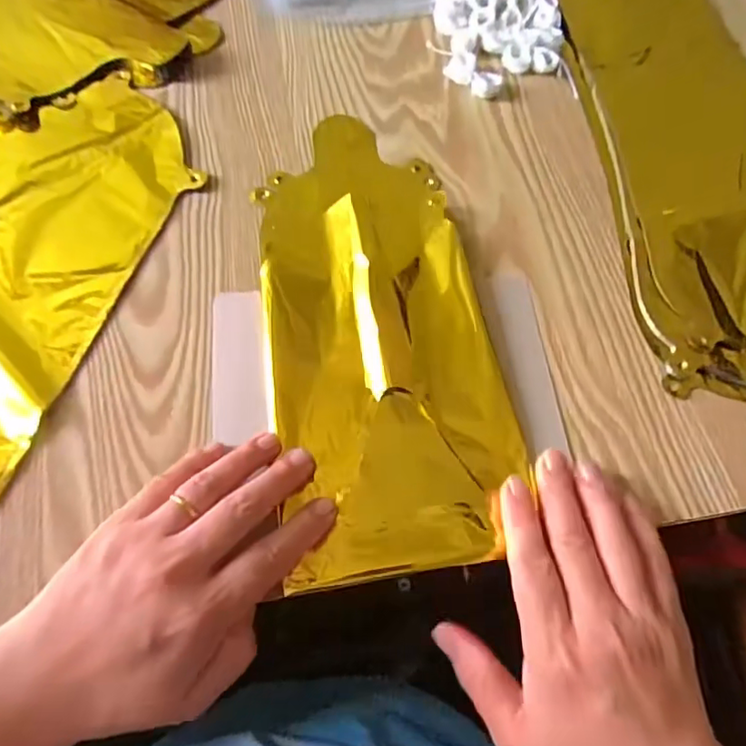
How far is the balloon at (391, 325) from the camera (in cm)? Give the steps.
Edge pixels: (352, 116), (388, 577)
Physical span ≈ 27.5 cm
Span in the image = sqrt((388 - 352)^2 + (577 - 116)^2) = 462 px
Focal length ≈ 560 px
Distance from the camera = focal length * physical span / span in the image = 560 * 27.5 / 462 = 33.3 cm
